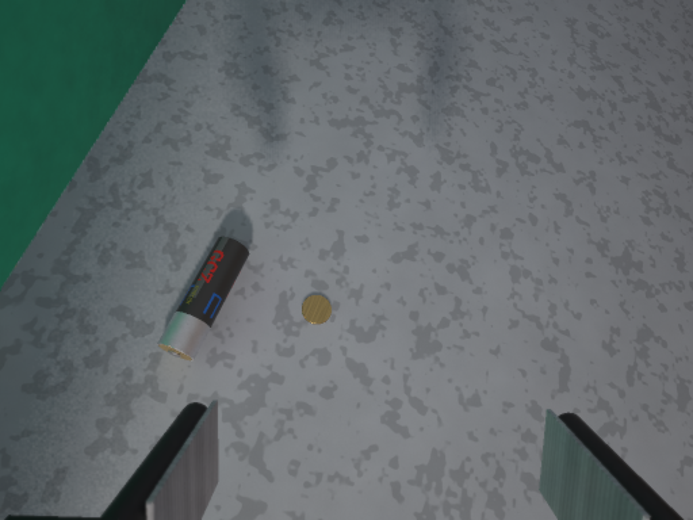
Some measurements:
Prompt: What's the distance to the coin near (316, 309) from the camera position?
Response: about 28.3 centimetres

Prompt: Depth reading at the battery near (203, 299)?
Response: about 25.1 centimetres

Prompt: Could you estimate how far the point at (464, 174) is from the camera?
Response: about 35.5 centimetres

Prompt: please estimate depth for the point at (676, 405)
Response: about 31.2 centimetres

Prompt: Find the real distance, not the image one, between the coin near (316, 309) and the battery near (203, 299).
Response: about 6.7 centimetres

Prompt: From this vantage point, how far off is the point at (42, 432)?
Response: about 22.8 centimetres

